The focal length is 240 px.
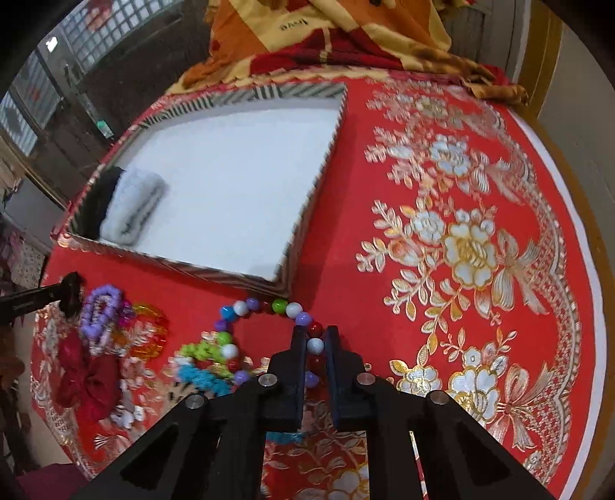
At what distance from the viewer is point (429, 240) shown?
153 mm

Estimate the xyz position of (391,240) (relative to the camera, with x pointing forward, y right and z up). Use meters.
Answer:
(0.158, 0.057, 0.023)

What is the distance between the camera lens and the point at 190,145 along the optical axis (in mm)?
239

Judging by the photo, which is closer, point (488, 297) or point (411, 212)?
point (488, 297)

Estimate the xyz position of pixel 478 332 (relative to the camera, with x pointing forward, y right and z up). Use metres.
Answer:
(0.123, 0.111, -0.039)

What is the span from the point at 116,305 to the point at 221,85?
1.407ft

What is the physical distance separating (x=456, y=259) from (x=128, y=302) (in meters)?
0.27

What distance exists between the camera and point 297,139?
208mm

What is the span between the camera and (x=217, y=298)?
157 millimetres

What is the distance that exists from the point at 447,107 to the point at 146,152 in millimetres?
442

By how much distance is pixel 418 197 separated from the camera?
0.555 ft

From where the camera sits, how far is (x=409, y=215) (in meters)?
0.16

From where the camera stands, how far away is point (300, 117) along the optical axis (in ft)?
0.74

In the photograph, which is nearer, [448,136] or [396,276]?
[396,276]

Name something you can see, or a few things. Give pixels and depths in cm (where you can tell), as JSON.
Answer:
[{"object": "multicoloured bead necklace", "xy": [268, 307]}, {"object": "red bow", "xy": [88, 377]}, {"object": "red embroidered cloth", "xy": [461, 246], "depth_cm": 14.8}, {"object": "folded orange blanket", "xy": [327, 34]}, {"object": "orange bracelet", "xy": [150, 330]}]

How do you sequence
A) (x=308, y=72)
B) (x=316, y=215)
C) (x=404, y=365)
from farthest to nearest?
(x=308, y=72) → (x=316, y=215) → (x=404, y=365)

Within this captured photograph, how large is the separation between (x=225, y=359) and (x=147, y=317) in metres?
0.09

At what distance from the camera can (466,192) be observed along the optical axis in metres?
0.17
